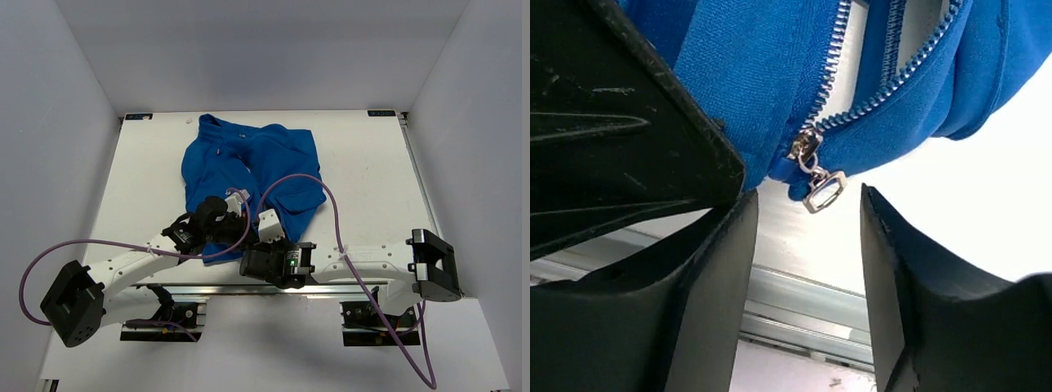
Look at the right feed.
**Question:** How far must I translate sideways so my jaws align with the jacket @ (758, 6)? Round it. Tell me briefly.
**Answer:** It's 1cm to the left.

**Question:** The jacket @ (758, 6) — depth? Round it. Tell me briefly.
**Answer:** It's about 11cm away.

